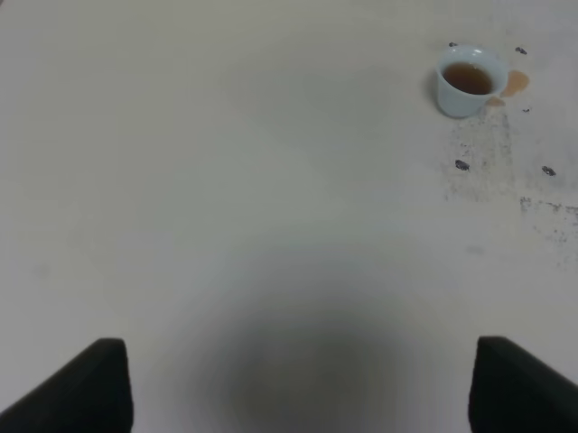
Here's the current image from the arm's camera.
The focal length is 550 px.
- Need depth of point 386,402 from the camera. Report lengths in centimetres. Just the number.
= 34.4
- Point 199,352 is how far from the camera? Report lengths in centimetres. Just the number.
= 35.0
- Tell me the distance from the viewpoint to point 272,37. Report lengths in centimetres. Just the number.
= 51.8
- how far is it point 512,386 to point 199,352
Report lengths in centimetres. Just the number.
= 27.1
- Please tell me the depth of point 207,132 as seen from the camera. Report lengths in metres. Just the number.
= 0.448
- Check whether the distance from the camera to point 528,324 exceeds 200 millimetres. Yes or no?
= Yes
